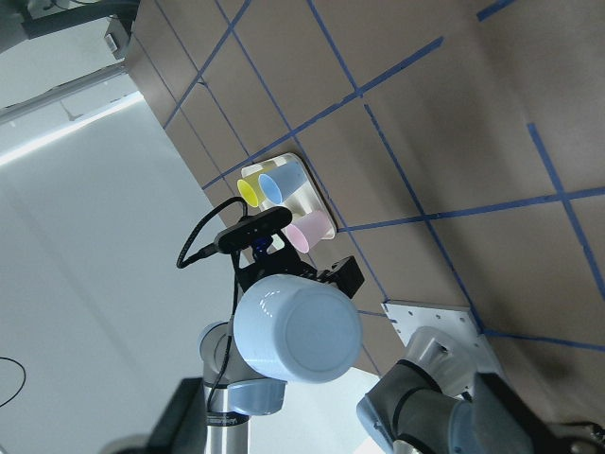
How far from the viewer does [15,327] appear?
182.7 cm

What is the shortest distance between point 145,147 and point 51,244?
0.604 meters

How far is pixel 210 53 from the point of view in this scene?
999mm

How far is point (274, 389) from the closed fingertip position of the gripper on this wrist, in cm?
42.3

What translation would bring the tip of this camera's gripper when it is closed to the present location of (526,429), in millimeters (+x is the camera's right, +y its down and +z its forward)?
(44, -6, -50)

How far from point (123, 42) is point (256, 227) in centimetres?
117.0

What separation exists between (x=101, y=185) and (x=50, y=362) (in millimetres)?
799

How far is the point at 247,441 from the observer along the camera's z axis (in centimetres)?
63.1

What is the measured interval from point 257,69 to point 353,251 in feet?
1.445

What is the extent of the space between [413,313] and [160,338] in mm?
1511

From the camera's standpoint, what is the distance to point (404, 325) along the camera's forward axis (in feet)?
3.245

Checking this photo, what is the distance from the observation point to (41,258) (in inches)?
74.26

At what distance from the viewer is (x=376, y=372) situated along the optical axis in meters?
1.268

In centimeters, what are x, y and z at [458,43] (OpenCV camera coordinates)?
(18.9, -22.5, 53.8)

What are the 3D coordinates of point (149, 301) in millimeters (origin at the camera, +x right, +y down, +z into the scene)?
(-730, 350, 2076)

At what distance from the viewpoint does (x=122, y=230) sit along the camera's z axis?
2.043 m

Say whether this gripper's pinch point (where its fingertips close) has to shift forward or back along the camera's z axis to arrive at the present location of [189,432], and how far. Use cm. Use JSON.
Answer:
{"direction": "back", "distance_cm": 3.5}

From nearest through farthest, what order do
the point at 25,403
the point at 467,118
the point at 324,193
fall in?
the point at 467,118, the point at 324,193, the point at 25,403

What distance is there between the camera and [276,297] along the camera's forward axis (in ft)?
1.141

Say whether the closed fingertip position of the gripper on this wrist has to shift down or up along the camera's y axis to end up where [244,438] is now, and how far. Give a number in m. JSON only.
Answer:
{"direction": "down", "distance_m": 0.241}

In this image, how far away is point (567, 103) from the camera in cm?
48.1

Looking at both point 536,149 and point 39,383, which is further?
point 39,383

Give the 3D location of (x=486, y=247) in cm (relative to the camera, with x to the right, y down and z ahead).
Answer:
(28.5, 3.2, 68.8)

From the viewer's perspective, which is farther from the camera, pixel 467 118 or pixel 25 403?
pixel 25 403

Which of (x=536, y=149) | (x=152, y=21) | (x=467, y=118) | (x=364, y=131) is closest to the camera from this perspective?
(x=536, y=149)

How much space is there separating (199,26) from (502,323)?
85.9 centimetres

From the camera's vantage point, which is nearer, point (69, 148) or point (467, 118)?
point (467, 118)
